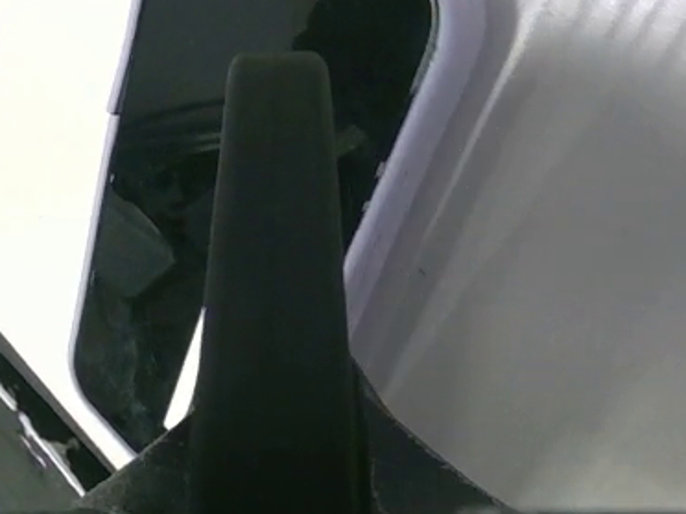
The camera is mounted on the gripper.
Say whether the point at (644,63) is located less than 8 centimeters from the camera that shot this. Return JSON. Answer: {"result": false}
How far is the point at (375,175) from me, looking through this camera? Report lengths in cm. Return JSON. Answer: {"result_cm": 15}
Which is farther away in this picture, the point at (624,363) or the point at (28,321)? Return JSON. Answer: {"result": "point at (28,321)"}
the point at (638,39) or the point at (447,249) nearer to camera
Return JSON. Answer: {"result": "point at (638,39)"}
